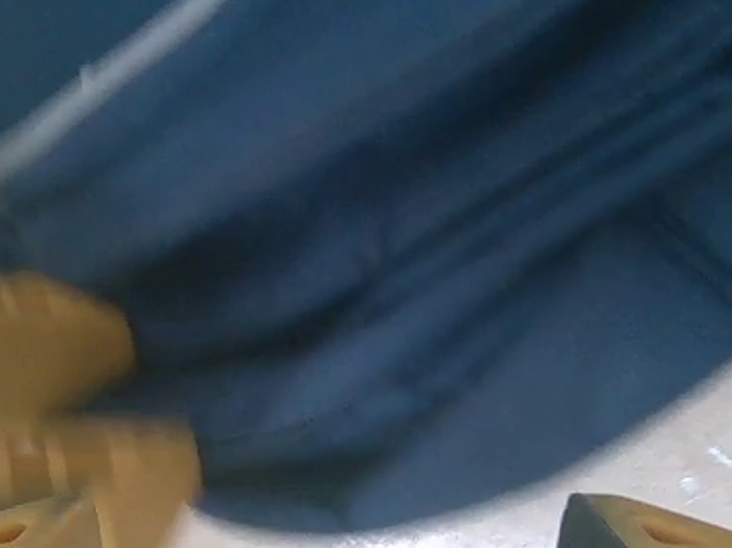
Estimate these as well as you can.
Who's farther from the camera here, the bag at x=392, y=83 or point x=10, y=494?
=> The bag at x=392, y=83 sits farther back.
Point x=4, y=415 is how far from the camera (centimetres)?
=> I'd say 21.3 centimetres.
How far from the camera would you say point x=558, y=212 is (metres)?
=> Around 0.190 metres.
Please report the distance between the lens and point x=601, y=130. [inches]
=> Looks like 7.2 inches.
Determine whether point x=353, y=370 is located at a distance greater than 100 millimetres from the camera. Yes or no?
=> yes
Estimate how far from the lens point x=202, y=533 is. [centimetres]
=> Close to 26.6 centimetres.
